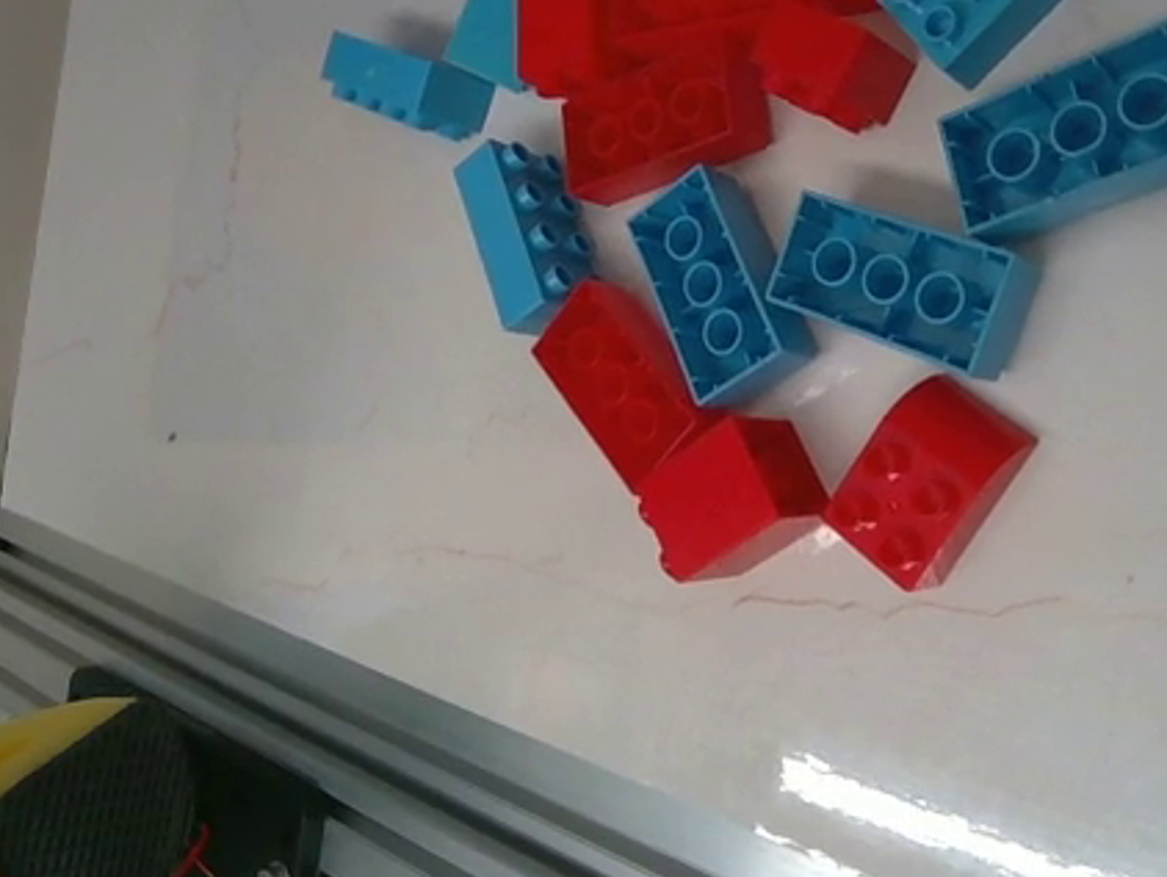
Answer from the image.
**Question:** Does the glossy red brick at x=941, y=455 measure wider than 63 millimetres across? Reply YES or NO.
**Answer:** NO

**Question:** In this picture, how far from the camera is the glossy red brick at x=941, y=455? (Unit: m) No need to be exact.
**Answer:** About 0.27 metres

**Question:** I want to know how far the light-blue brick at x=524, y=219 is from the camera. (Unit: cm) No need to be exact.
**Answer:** About 35 centimetres

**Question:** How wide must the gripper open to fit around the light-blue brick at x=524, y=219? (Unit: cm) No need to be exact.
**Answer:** About 4 centimetres

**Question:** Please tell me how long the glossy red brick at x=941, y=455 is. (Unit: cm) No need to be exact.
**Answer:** About 5 centimetres

